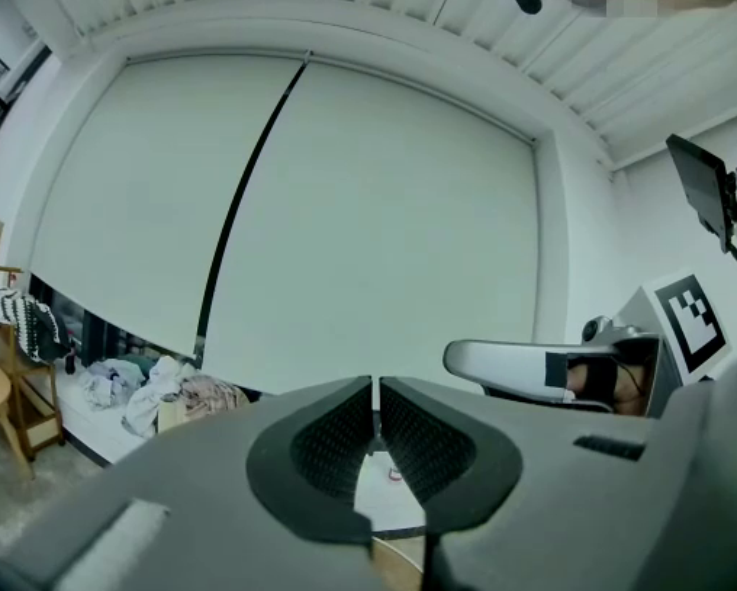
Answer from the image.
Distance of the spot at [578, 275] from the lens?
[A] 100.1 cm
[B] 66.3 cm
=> [A]
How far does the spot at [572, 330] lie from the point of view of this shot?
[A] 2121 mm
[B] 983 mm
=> [B]
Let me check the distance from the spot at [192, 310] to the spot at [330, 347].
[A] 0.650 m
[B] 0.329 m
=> [A]
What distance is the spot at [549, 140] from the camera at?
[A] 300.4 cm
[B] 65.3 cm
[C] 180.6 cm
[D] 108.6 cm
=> [D]
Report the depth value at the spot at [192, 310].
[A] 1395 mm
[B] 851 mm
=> [B]
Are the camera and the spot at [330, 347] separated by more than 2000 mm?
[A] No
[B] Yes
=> [A]
